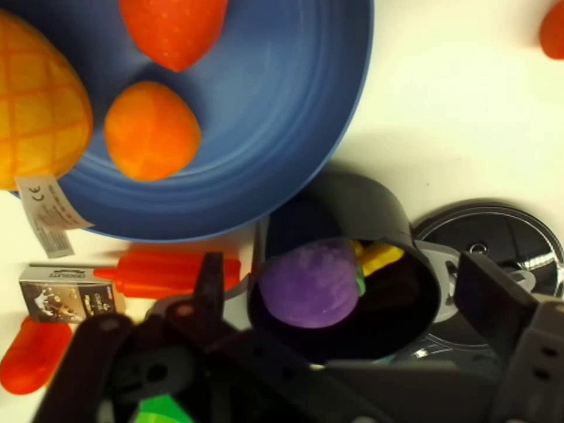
[INFO] the purple plush toy depth from viewpoint (metres): 0.26
[INFO] the plate at (329,89) depth estimate (metres): 0.26
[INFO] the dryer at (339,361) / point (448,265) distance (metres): not in the image
[INFO] estimated depth of point (541,240) (metres): 0.32
[INFO] the red bottle distance from lens (metres): 0.32
[INFO] the black pot at (365,205) distance to camera (metres): 0.26
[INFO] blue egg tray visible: no
